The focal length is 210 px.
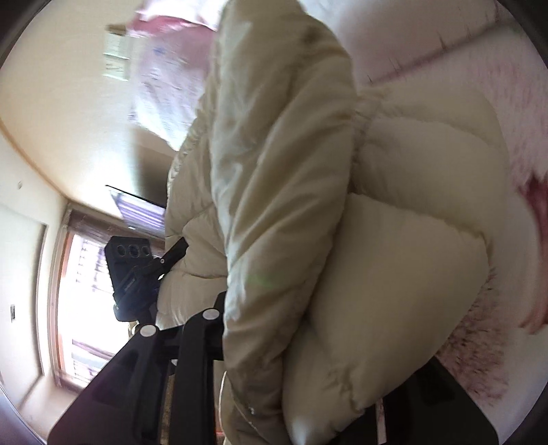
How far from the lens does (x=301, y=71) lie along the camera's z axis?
66mm

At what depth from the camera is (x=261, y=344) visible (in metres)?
0.07

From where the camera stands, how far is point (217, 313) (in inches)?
3.47

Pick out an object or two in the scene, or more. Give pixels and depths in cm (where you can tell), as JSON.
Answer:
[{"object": "jacket", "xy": [281, 171], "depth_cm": 7.1}, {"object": "bright window", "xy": [86, 274]}]

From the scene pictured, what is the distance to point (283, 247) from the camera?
6.9 centimetres

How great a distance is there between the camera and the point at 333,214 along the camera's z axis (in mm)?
73

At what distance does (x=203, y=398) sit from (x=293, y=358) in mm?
42

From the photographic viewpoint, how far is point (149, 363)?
59mm

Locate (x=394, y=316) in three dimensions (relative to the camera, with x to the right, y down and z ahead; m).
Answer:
(0.035, 0.027, 0.049)

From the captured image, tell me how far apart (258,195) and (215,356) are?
0.07m

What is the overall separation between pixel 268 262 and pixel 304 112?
5.4 cm

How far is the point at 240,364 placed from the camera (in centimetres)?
6.6

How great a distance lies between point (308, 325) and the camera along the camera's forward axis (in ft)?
0.25

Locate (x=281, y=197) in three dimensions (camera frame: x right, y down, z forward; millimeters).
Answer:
(3, -9, 70)
